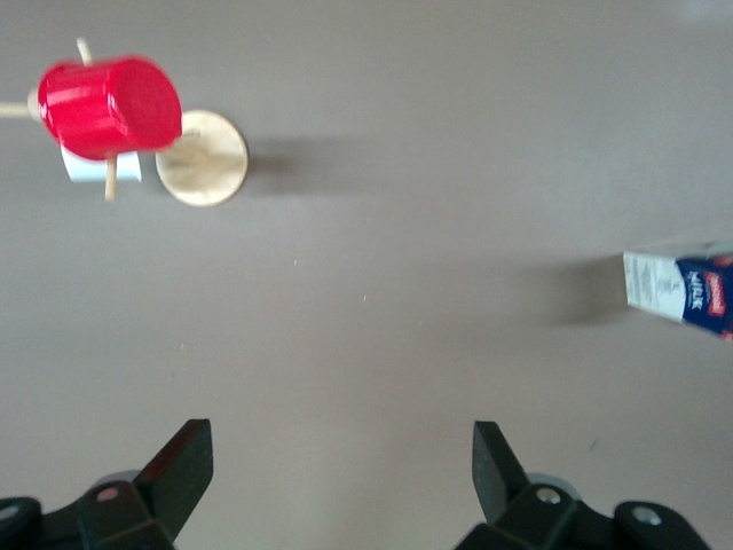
what is distance of the spot at pixel <572, 65> to the camera
Use millimetres. Answer in a sentence. -> It's about 572 millimetres away.
Measure the spot at pixel <582, 18> to the spot at pixel <649, 116>, straight line. Use millimetres. Tell me briefly. -> Around 154 millimetres.
Is the spot at pixel <582, 18> further back in the scene than the spot at pixel <38, 455>? -> No.
How far would I have to move to get from the spot at pixel <309, 309> to the spot at pixel <572, 65> in a straight line (millimetres)? Tell me briefly. -> roughly 477 millimetres
How much distance lies between the spot at pixel <38, 455> and the spot at pixel <83, 313>, point to point (millimetres)? Answer in a sentence. -> My estimate is 240 millimetres.
The spot at pixel <309, 309> is how far from the camera (millimetres)? Tell me briefly. -> Maybe 629 millimetres.
